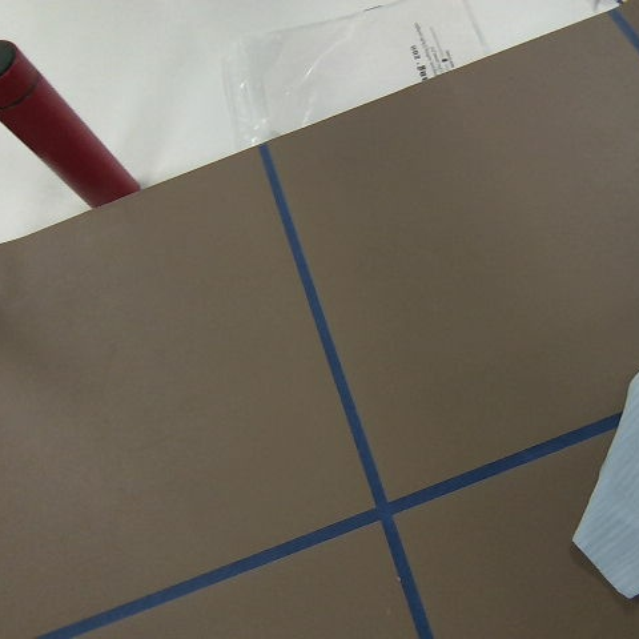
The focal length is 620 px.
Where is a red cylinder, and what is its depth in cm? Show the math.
Location: (52, 125)
Edges: (26, 147), (70, 107)
Span in the image = √((70 - 26)² + (147 - 107)²) = 59 px
Physical span ≈ 5.5 cm
Depth = focal length · physical span / span in the image = 620 · 5.5 / 59 = 57.8 cm
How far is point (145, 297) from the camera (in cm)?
60.0
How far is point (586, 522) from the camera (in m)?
0.447
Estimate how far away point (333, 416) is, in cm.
51.8
